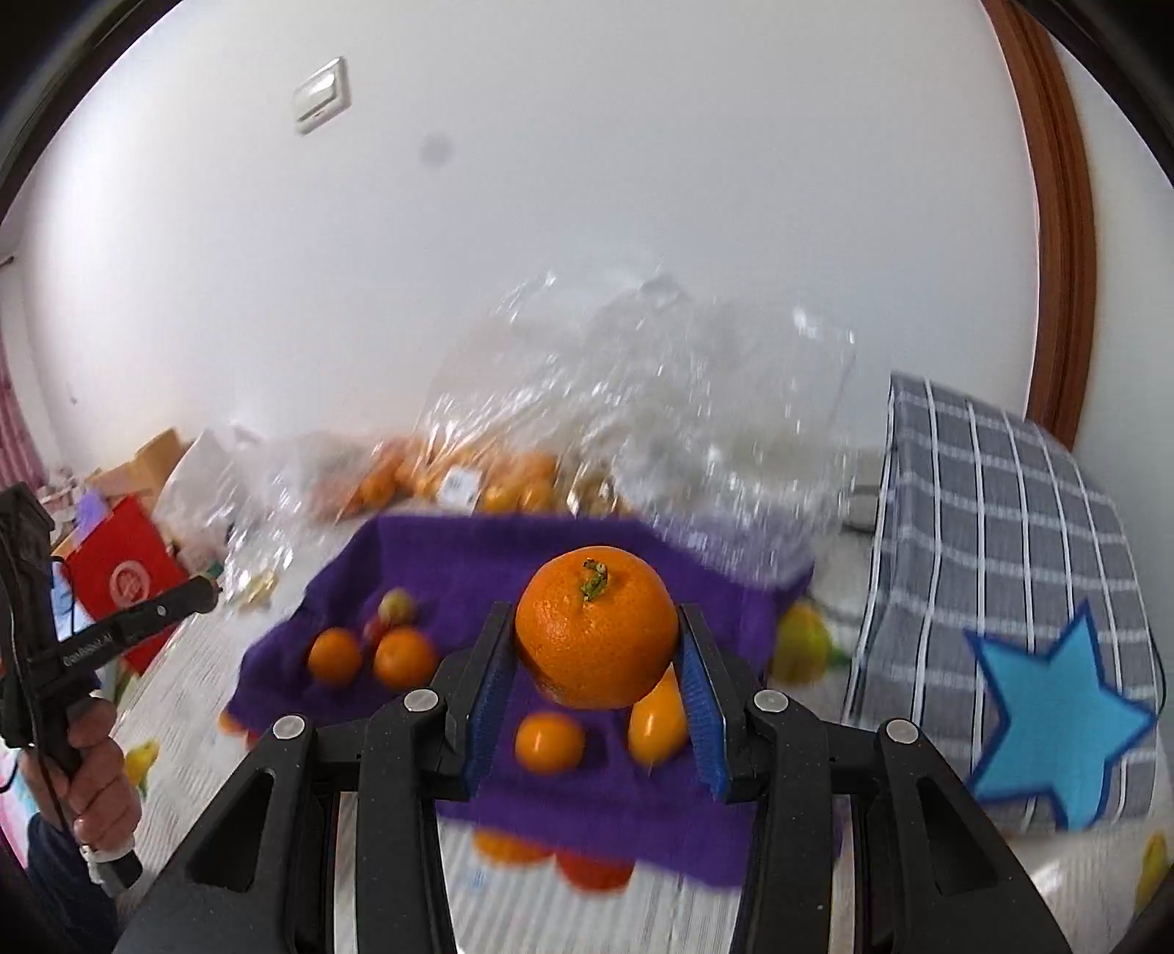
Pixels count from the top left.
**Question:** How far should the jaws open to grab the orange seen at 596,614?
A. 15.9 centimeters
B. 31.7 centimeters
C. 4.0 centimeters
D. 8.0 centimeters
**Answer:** C

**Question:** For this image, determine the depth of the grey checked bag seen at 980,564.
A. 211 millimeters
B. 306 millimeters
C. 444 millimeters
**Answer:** A

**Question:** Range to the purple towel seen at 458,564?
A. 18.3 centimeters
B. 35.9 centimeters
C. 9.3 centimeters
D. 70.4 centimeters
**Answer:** B

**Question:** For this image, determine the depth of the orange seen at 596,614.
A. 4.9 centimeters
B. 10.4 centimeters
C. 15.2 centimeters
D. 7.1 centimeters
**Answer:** B

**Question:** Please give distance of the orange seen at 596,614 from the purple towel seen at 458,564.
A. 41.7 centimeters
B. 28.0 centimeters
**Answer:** B

